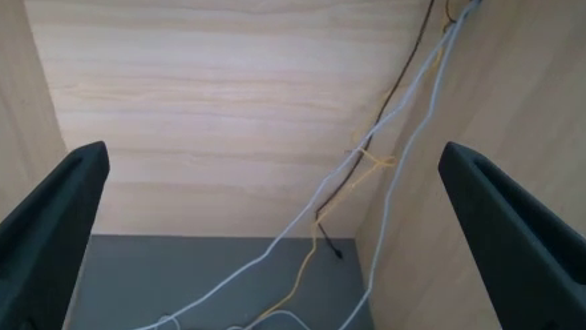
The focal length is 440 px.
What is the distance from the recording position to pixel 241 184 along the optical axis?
3.452ft

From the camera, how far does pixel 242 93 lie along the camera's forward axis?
87.3 cm

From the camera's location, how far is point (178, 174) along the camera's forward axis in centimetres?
100.7

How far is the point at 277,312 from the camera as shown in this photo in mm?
1070

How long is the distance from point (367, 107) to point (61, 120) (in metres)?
0.614

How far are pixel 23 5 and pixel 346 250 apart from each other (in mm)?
914

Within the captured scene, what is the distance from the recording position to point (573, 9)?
58.0cm

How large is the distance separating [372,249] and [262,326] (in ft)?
1.056

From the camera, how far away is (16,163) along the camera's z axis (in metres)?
0.677

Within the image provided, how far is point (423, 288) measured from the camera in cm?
88.6

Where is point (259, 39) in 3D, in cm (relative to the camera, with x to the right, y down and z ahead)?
(-5.9, -21.8, 79.6)

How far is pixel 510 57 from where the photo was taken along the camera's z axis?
676 millimetres

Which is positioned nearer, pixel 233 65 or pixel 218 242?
pixel 233 65

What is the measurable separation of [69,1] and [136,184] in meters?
0.439

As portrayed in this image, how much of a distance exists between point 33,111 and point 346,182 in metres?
0.677

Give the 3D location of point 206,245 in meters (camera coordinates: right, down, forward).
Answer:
(-0.226, 0.214, 1.156)

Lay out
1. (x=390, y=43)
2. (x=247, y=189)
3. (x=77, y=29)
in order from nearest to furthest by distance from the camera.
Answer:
(x=77, y=29)
(x=390, y=43)
(x=247, y=189)

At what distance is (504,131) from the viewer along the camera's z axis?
685 mm

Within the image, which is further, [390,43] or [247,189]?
[247,189]

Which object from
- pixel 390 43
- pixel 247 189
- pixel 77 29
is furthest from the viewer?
pixel 247 189

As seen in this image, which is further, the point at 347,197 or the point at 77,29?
the point at 347,197

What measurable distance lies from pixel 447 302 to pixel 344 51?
477 mm

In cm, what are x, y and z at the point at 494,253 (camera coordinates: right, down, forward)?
(4.8, 2.1, 11.3)
